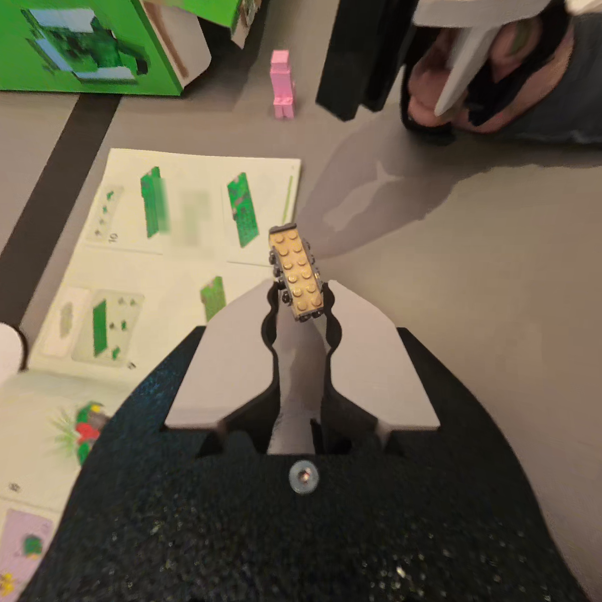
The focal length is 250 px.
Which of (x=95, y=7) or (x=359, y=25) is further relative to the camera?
(x=95, y=7)

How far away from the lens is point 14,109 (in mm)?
260

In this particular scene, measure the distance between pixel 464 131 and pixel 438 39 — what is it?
0.283ft

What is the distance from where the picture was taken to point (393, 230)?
7.66 inches

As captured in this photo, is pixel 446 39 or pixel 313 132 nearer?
pixel 446 39

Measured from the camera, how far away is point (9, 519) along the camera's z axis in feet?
0.521

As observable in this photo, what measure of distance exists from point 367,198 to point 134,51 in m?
0.231

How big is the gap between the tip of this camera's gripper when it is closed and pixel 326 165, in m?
0.129

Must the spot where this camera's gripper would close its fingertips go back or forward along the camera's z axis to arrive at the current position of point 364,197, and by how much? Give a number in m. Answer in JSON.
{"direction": "forward", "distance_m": 0.060}

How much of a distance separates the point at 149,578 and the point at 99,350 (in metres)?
0.193

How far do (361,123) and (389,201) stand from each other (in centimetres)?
8.1

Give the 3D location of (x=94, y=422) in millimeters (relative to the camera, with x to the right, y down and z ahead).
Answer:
(-130, 76, 159)

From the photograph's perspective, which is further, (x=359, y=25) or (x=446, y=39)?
(x=446, y=39)

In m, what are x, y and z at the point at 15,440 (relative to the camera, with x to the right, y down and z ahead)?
(-0.182, 0.089, 0.161)

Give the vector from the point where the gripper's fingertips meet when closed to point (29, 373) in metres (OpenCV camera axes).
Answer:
(-0.193, 0.060, 0.036)

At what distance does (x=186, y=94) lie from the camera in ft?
0.813

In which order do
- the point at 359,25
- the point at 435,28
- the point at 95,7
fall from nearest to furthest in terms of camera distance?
the point at 359,25
the point at 435,28
the point at 95,7

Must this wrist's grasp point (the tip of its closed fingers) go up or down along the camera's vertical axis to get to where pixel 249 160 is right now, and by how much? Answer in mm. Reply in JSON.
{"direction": "up", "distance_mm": 112}

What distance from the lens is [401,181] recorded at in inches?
8.07

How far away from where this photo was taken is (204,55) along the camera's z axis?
0.772 feet

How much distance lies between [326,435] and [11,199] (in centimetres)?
34.0

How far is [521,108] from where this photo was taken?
0.164 meters

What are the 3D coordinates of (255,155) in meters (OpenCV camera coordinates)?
(-0.040, -0.128, 0.222)

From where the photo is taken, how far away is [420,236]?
0.629ft

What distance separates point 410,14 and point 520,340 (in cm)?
18.3

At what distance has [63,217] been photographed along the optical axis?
0.221 m

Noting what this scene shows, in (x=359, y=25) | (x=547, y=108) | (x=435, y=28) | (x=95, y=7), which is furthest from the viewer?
(x=95, y=7)
